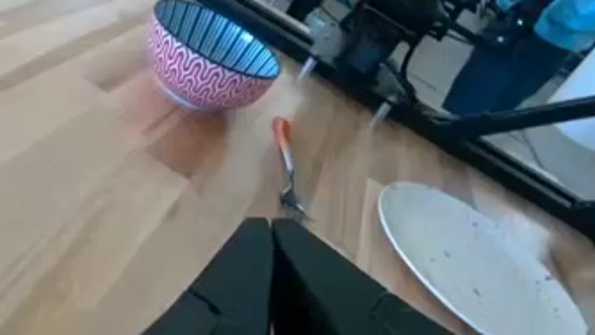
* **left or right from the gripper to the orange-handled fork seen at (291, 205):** right
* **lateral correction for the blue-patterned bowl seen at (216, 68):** left
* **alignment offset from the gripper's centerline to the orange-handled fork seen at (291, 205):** right 3.7 cm, down 13.5 cm
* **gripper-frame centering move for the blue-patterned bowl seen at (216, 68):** left 2.0 cm, down 3.8 cm
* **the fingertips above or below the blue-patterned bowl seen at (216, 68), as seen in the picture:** below
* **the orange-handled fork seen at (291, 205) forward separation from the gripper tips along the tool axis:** 30.1 cm
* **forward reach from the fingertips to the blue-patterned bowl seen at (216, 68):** 34.0 cm
